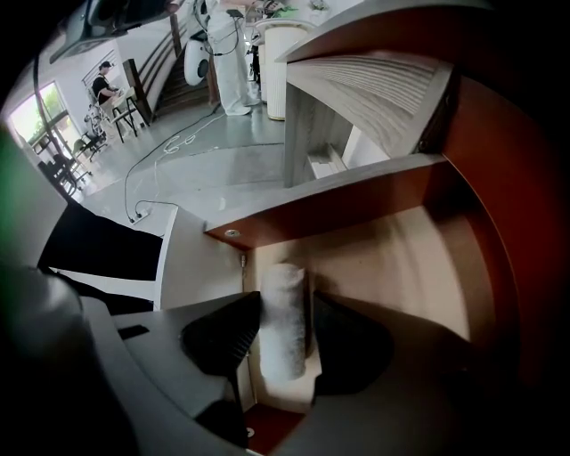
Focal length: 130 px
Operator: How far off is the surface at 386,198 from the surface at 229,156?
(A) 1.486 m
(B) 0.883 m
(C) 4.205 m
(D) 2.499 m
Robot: B
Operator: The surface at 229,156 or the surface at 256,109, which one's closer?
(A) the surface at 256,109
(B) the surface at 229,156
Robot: B
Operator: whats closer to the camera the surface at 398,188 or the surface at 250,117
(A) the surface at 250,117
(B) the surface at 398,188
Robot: B
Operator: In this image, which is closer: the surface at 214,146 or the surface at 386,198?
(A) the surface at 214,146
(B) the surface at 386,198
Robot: B
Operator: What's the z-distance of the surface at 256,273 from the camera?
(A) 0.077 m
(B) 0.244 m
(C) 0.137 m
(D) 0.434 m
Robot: C
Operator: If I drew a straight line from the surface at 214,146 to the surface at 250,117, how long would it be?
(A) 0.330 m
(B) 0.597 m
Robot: B
